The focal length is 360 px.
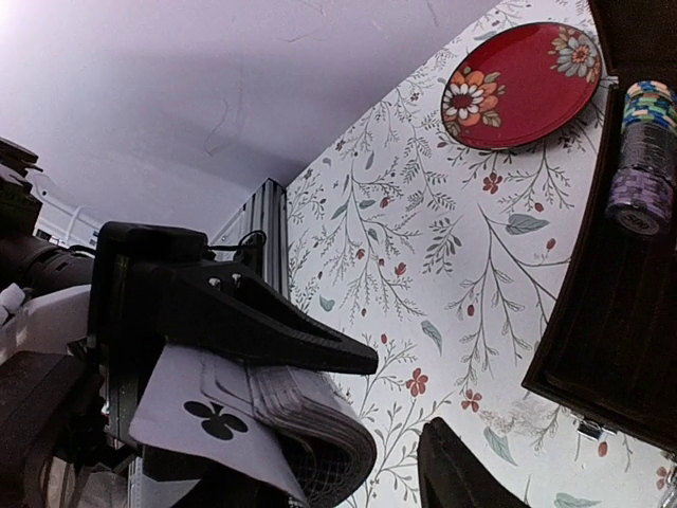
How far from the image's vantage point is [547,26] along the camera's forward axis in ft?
0.83

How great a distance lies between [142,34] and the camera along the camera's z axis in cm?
37.7

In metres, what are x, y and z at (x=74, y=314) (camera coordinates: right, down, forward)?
(-0.089, 0.021, 0.097)

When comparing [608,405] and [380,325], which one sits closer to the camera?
[608,405]

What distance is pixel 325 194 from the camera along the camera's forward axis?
17.35 inches

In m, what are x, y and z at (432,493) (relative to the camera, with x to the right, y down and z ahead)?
(0.024, 0.064, 0.078)

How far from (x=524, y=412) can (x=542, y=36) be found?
12.48 inches

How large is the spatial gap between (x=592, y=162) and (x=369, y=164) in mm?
244

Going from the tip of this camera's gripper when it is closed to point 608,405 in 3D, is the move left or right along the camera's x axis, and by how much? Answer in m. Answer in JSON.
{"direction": "right", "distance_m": 0.117}

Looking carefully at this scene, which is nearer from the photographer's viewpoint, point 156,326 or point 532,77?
point 156,326

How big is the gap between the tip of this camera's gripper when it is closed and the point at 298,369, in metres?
0.03

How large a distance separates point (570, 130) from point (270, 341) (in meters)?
0.26

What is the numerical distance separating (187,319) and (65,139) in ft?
1.94

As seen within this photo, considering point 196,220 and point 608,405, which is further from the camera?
point 196,220

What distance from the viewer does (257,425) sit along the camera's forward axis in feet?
0.26

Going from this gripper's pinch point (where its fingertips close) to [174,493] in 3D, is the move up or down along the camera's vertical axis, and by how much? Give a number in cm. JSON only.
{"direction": "down", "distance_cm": 31.7}

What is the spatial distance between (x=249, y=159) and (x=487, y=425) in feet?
1.69

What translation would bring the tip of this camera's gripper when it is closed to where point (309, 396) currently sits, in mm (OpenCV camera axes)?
(-9, -15, -6)

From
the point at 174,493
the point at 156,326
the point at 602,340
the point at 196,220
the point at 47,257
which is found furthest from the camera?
the point at 196,220

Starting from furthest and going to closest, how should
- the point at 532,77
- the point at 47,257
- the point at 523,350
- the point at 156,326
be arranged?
the point at 532,77 > the point at 523,350 > the point at 47,257 > the point at 156,326

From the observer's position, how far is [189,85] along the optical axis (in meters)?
0.45

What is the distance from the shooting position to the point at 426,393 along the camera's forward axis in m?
0.23

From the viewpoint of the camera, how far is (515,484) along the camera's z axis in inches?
6.34

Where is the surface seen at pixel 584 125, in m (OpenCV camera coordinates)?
(0.183, -0.095, 0.216)

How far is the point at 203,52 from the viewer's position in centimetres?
41.9

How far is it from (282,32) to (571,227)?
41.8 centimetres

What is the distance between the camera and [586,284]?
0.533 feet
